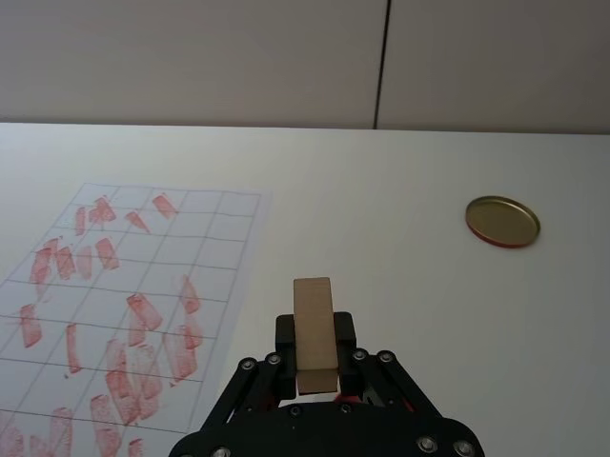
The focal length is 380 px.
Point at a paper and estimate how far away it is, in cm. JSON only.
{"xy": [119, 308], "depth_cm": 29.8}
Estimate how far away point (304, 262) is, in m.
0.326
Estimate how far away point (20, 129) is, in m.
0.475
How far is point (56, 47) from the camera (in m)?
0.422
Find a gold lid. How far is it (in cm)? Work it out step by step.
Pixel: (500, 221)
Edge pixels: (466, 210), (538, 234)
Apparent span = √((538 - 466)² + (234 - 210)²) = 76 px
True span ≈ 6.6 cm
Distance from the camera = focal length · true span / apparent span = 380 · 6.6 / 76 = 33.0 cm
